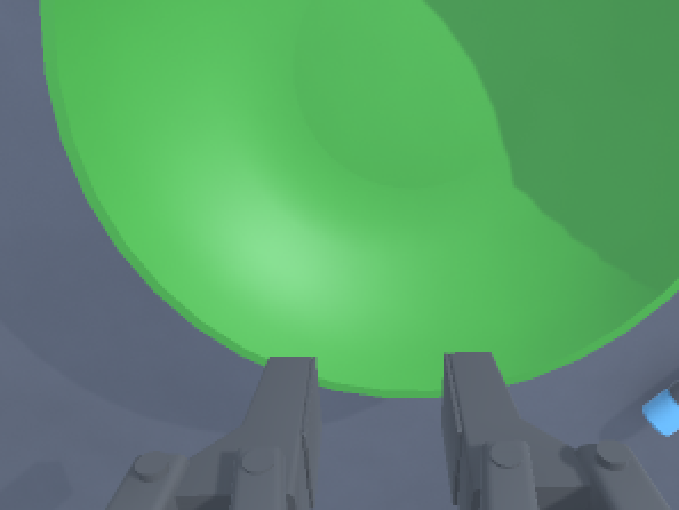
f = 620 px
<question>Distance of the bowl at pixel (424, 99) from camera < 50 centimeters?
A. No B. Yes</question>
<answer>B. Yes</answer>
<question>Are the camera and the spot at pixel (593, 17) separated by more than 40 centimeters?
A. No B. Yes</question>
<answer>A. No</answer>
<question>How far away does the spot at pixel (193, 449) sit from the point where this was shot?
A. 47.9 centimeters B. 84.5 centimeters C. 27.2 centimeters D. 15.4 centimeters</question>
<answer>C. 27.2 centimeters</answer>
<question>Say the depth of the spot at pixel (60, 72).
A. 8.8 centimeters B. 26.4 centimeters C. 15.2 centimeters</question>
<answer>C. 15.2 centimeters</answer>
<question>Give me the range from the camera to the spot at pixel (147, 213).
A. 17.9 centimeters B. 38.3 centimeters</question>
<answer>A. 17.9 centimeters</answer>
